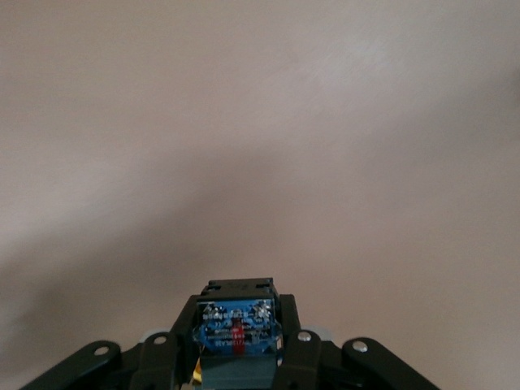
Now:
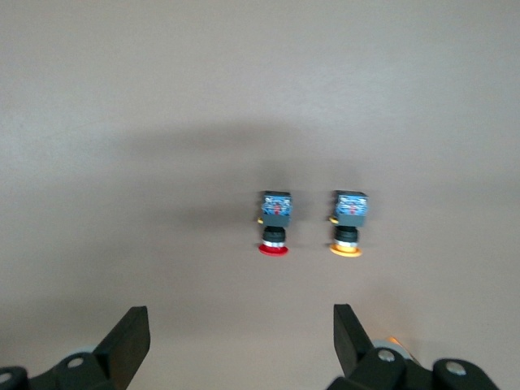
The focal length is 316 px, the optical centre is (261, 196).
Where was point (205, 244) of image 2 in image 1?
[415, 167]
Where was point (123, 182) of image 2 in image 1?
[312, 131]
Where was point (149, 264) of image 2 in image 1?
[360, 214]
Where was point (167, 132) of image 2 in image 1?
[347, 57]
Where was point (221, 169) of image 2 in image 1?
[414, 76]
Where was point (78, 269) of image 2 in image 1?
[284, 250]
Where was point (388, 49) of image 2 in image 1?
out of view
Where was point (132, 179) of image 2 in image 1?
[321, 124]
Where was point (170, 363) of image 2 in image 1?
[407, 319]
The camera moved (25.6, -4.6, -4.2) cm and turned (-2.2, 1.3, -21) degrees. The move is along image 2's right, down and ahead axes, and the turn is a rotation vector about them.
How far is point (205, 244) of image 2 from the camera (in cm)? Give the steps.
Same point in image 1: (415, 167)
Lens distortion: small
With the camera's turn undone = (415, 167) rotated by (2.2, -1.3, 21) degrees = (409, 211)
Parallax in x = 409 - 205 = 204 px
Pixels from centre = 409 - 261 = 148 px
Depth = (focal length * move right - pixels from centre * move ahead) / parallax = (316 * 25.6 - 148 * (-4.2)) / 204 = (8089.6 - (-621.6)) / 204 = 8711.2 / 204 = 42.7 cm
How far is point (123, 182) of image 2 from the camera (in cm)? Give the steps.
Same point in image 1: (312, 131)
Lens distortion: small
With the camera's turn undone = (312, 131) rotated by (2.2, -1.3, 21) degrees = (327, 140)
Parallax in x = 327 - 123 = 204 px
Pixels from centre = 327 - 261 = 66 px
Depth = (focal length * move right - pixels from centre * move ahead) / parallax = (316 * 25.6 - 66 * (-4.2)) / 204 = (8089.6 - (-277.2)) / 204 = 8366.8 / 204 = 41.0 cm
